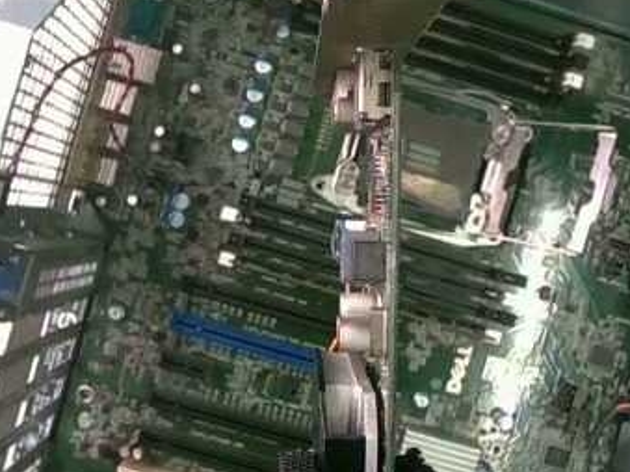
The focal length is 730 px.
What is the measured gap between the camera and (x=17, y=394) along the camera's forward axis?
30.3 centimetres

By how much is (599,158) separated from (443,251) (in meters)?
0.09

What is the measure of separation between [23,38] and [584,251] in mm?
287

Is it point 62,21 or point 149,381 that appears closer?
point 62,21

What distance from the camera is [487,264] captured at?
1.244 feet

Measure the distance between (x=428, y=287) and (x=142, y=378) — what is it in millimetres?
155

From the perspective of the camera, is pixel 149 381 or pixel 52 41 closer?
pixel 52 41

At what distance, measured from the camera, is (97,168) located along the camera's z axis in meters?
0.36

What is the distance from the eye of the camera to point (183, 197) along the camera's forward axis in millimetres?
370

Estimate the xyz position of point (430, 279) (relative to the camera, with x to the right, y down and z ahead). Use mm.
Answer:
(60, 23, 378)

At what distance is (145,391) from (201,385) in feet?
0.10

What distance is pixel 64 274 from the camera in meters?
0.31

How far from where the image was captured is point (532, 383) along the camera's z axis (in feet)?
1.25

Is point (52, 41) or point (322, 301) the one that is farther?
point (322, 301)

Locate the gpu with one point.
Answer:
[361, 290]

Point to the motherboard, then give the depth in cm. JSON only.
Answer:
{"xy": [210, 205], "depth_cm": 37.7}

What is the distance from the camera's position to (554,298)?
381 millimetres

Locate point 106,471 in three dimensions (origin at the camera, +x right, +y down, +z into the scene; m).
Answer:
(-0.108, 0.122, 0.377)

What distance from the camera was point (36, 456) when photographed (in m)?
0.36
